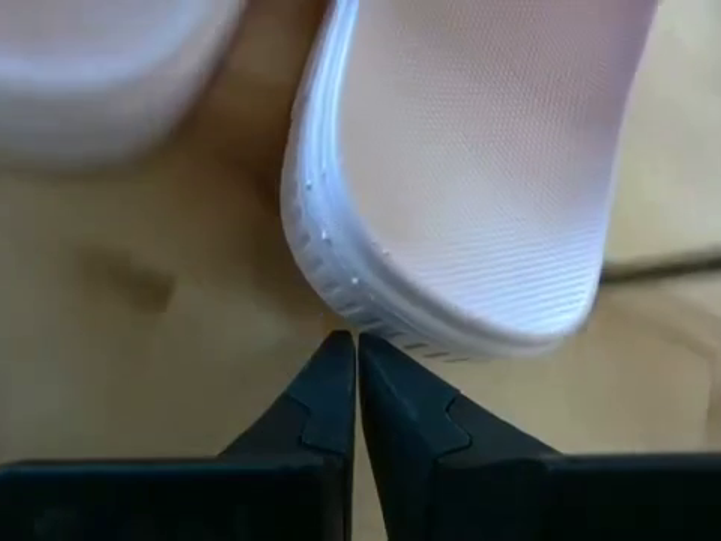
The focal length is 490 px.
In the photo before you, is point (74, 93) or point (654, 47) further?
point (654, 47)

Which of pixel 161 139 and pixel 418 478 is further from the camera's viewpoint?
pixel 161 139

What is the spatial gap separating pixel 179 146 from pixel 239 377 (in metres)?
0.058

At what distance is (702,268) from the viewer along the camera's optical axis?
0.179 m

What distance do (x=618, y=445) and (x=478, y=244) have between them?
89 mm

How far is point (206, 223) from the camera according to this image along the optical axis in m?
0.116

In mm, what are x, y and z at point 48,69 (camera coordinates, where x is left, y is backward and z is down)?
(54, -80, -35)

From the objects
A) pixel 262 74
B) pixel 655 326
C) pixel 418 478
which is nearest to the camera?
pixel 418 478

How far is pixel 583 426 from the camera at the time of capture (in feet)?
0.491

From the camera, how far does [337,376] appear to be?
8.2 cm

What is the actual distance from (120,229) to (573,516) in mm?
104

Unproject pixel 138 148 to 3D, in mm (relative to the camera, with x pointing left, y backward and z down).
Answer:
(52, -111, -29)

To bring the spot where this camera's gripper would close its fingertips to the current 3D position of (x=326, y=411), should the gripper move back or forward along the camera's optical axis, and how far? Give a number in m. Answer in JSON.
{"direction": "back", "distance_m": 0.040}

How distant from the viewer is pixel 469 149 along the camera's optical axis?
0.117 m

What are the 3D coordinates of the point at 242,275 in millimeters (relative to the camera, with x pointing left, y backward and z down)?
(29, -117, 1)

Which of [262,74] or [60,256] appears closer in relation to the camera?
[60,256]

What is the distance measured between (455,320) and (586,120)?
67 millimetres

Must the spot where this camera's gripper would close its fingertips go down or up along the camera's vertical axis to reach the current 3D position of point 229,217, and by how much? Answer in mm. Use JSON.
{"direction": "up", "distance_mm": 32}

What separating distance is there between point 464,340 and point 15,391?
96 millimetres

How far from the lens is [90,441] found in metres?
0.099

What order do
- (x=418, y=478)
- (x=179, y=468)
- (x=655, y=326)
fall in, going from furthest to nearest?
(x=655, y=326) → (x=418, y=478) → (x=179, y=468)

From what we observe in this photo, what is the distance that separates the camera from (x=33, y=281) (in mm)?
100

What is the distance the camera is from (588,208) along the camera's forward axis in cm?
12.4

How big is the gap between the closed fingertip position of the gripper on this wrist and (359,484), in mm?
36

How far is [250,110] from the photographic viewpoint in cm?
12.4

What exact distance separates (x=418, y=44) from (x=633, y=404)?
0.126 m

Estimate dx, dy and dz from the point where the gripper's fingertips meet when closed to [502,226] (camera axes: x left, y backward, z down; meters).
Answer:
(-0.030, -0.005, -0.029)
